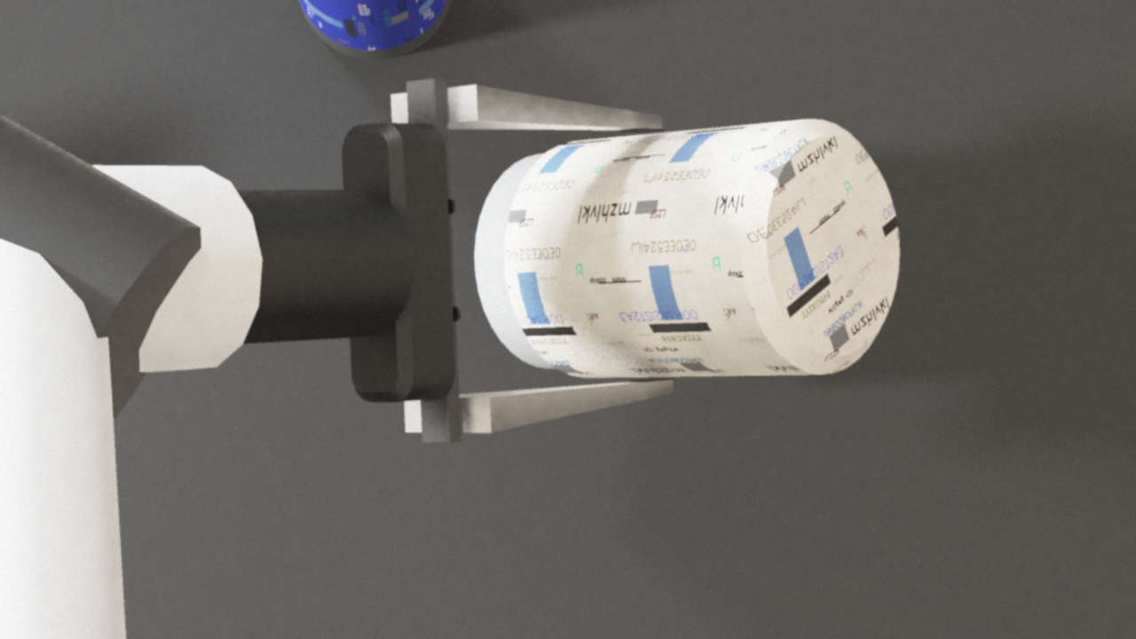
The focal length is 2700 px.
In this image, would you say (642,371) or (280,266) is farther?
(642,371)

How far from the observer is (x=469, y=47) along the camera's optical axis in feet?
3.58

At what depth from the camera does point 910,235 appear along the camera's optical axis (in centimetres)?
108.0

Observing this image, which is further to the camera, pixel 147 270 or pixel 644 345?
pixel 644 345

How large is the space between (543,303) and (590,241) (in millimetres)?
33

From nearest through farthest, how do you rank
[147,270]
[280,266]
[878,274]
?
1. [147,270]
2. [280,266]
3. [878,274]

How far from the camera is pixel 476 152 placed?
108.4 cm

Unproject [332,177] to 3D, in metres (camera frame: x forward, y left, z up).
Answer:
(1.082, 0.094, 0.057)

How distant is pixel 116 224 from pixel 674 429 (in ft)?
1.30

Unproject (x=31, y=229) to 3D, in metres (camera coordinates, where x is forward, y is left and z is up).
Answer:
(0.703, 0.140, 0.023)

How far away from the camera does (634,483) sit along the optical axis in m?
1.06

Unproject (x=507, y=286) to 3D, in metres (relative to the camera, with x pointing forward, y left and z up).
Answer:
(0.961, 0.022, 0.012)

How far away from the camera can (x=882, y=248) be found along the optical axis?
92.8cm

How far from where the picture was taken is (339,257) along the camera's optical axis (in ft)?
2.63

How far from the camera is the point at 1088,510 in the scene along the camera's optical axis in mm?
1062

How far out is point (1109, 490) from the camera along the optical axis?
106.3 cm

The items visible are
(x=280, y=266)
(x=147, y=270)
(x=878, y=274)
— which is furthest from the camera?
(x=878, y=274)

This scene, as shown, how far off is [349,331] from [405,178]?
51 mm

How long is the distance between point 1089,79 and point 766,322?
27.0cm

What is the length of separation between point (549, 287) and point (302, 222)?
0.16 m

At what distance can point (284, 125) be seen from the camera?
42.72 inches

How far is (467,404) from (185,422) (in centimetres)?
23.8
